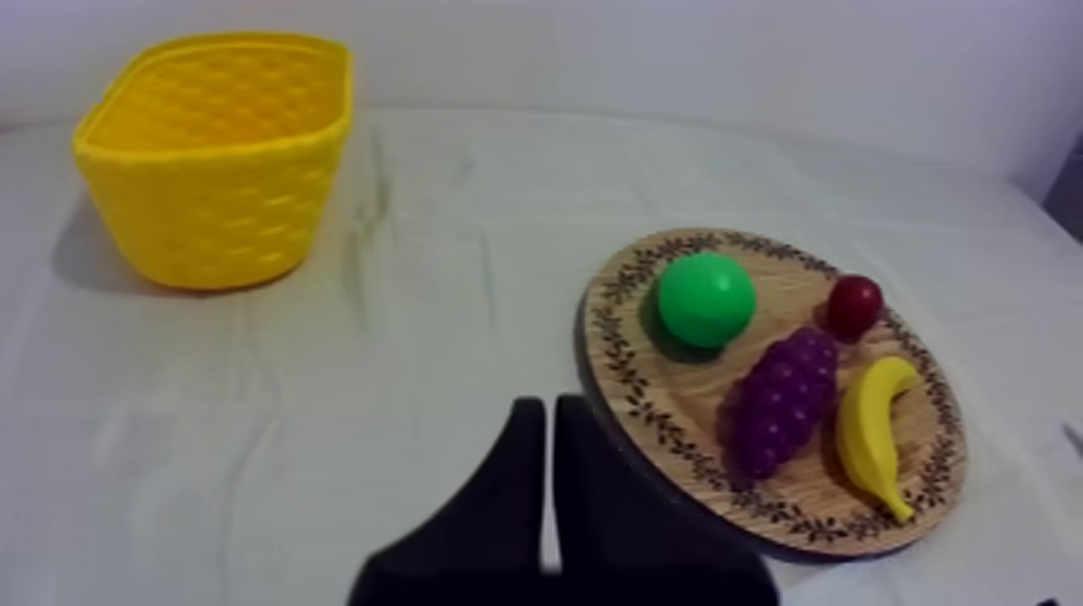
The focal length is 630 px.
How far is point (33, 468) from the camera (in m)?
0.26
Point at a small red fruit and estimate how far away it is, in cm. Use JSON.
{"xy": [854, 303], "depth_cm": 46.6}
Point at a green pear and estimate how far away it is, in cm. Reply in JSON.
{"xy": [708, 298], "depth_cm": 40.8}
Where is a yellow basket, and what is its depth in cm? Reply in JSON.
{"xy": [218, 158], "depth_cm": 31.6}
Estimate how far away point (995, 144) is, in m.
0.95
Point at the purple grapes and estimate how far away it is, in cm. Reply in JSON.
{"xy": [780, 395], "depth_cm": 34.8}
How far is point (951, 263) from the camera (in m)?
0.65
